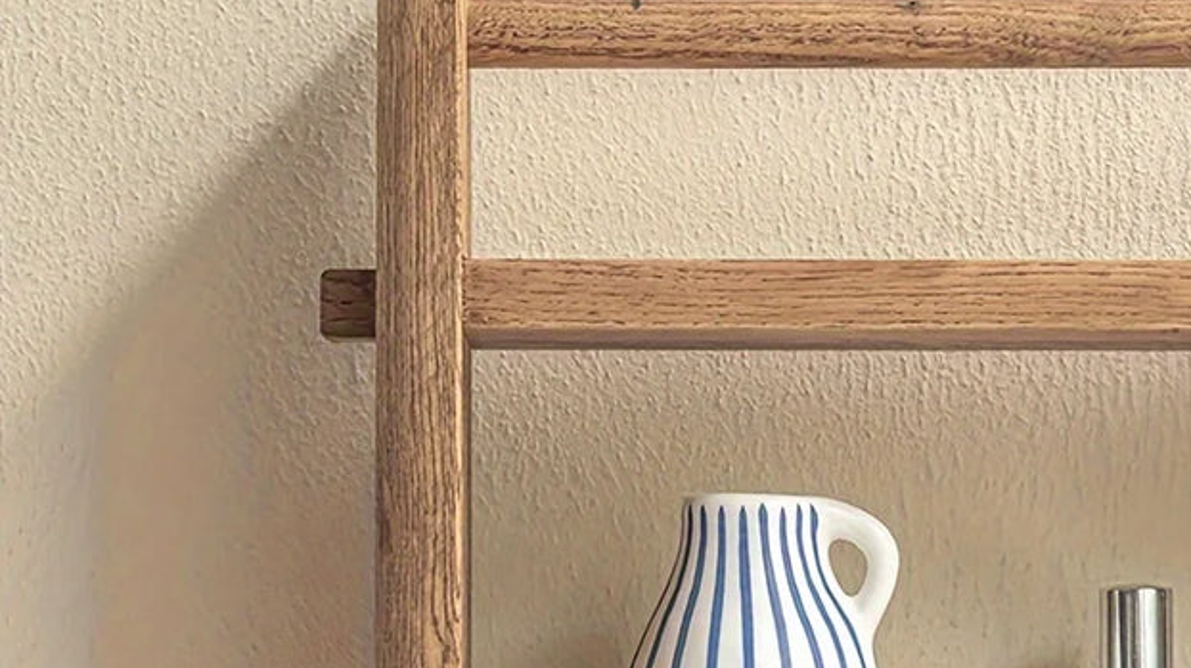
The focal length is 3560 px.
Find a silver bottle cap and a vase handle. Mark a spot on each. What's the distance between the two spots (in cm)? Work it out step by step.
Silver bottle cap: at (1136, 659), depth ≈ 104.8 cm
Vase handle: at (874, 554), depth ≈ 104.7 cm
Gap in the image plane ≈ 8.3 cm
Depth gap = 104.8 - 104.7 = 0.1 cm
Total distance = √(gap in the image plane² + depth gap²) = √(8.3² + 0.1²) = 8.3 cm
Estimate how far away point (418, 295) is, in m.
0.979
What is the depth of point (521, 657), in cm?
109.8
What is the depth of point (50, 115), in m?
1.110
